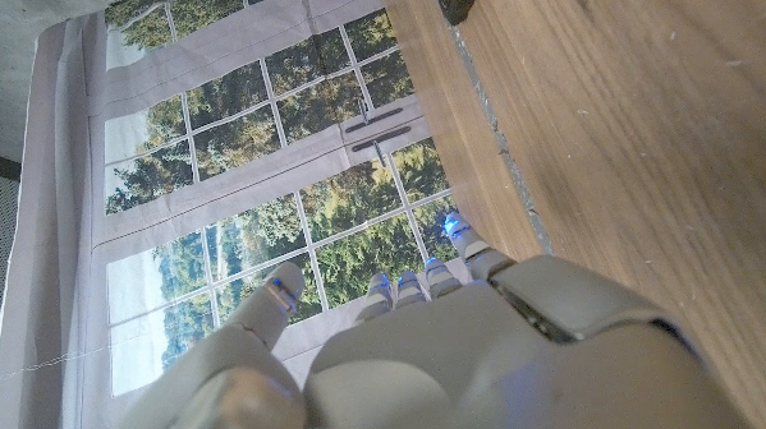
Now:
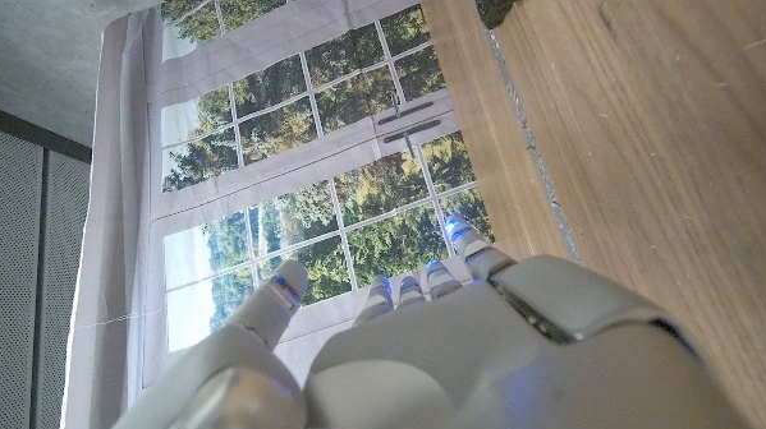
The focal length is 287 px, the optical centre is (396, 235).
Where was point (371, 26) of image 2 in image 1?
[335, 31]
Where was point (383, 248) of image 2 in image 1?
[355, 263]
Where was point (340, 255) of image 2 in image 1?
[309, 274]
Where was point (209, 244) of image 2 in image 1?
[160, 270]
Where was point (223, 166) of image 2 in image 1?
[176, 182]
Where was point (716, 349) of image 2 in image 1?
[733, 384]
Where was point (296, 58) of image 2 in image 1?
[255, 64]
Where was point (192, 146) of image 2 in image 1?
[141, 161]
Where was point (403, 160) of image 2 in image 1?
[373, 169]
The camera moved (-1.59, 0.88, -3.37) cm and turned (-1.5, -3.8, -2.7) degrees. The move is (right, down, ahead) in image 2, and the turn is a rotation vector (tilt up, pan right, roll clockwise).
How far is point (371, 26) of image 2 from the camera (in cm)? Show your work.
Same point in image 1: (335, 31)
Lens distortion: small, but non-square pixels can throw off triangulation
Depth by eye: about 68.9 cm
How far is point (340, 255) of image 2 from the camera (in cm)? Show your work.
Same point in image 1: (309, 274)
Lens distortion: small
With the camera's turn undone = (309, 274) rotated by (1.5, 3.8, 2.7) degrees = (328, 262)
Parallax in x = 328 - 340 = -12 px
Pixels from centre = 328 - 396 = -68 px
Depth = (focal length * move right - pixels from centre * move ahead) / parallax = (287 * (-1.59) - (-68) * (-3.37)) / (-12) = (-456.33 - 229.16) / (-12) = -685.49 / (-12) = 57.1 cm
